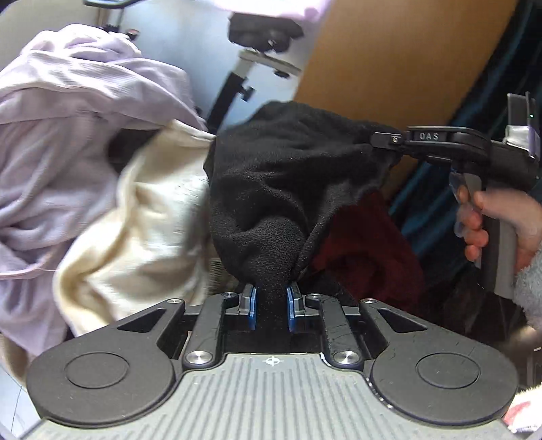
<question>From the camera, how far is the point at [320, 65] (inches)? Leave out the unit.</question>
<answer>16.3</answer>
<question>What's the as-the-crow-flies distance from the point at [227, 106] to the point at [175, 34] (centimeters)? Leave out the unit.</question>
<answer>42.6</answer>
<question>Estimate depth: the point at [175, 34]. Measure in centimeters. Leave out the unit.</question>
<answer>70.7</answer>
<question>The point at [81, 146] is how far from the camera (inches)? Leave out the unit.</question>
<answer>8.1</answer>
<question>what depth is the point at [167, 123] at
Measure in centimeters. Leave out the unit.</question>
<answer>29.2</answer>
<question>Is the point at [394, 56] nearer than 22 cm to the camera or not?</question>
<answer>No.</answer>
